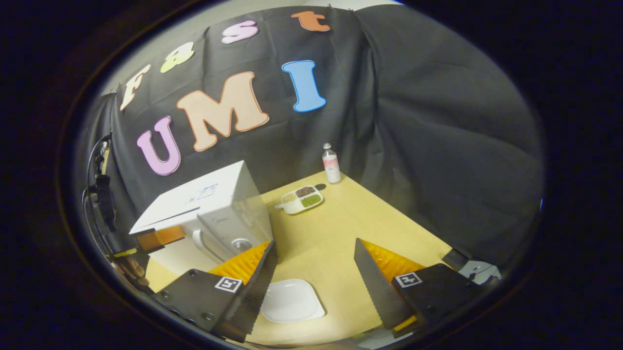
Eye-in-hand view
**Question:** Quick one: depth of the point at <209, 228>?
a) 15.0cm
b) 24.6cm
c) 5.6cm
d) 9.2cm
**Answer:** b

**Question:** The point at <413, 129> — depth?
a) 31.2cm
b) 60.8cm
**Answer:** b

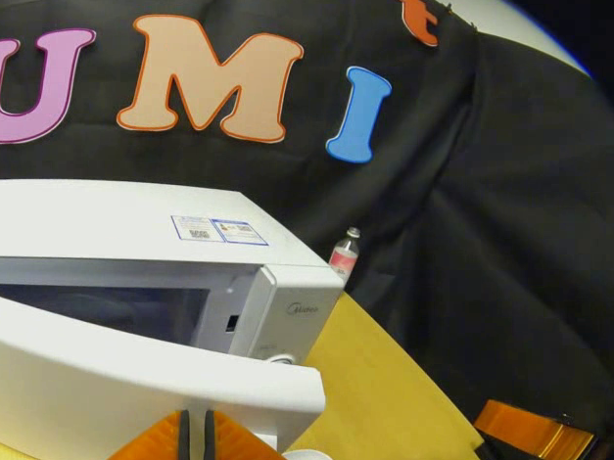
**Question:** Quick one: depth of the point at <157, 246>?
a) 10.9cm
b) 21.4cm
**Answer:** b

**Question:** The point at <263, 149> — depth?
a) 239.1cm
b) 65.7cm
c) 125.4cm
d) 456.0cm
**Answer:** b

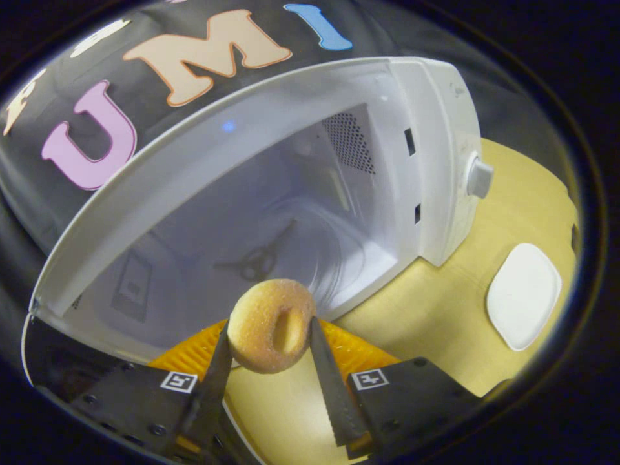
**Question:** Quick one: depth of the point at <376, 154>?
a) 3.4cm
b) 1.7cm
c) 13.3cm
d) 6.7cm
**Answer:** c

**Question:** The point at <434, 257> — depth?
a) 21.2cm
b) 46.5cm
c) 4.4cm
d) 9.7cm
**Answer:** a

